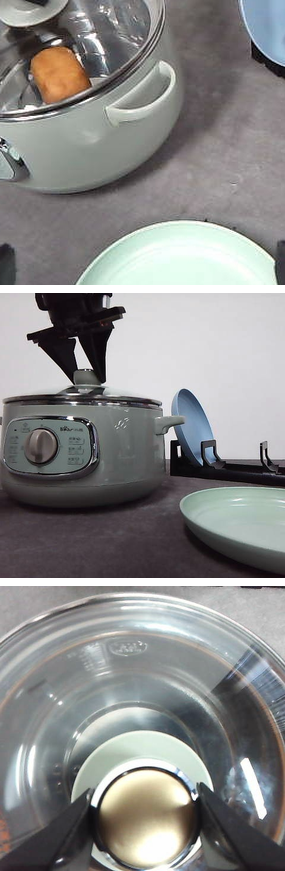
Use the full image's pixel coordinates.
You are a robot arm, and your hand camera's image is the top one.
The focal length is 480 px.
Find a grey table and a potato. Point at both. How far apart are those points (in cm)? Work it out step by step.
Grey table: at (243, 167), depth ≈ 49.2 cm
Potato: at (61, 72), depth ≈ 48.8 cm
Gap across the image ≈ 20.9 cm
Depth gap = 49.2 - 48.8 = 0.4 cm
Distance = √(gap across the image² + depth gap²) = √(20.9² + 0.4²) = 20.9 cm
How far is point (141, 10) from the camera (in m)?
0.483
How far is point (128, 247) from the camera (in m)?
0.439
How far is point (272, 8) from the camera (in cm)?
51.1
